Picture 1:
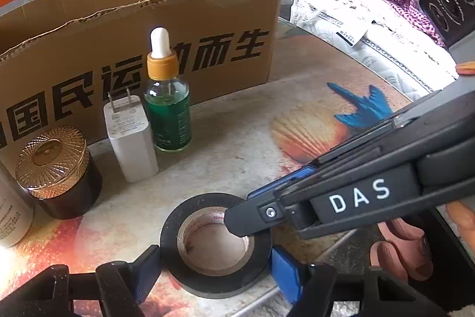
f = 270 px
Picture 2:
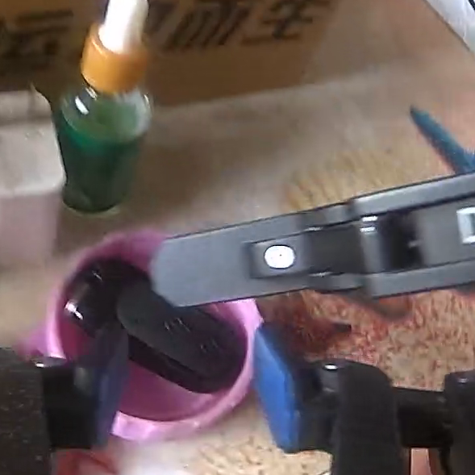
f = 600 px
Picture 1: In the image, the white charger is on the left.
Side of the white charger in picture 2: left.
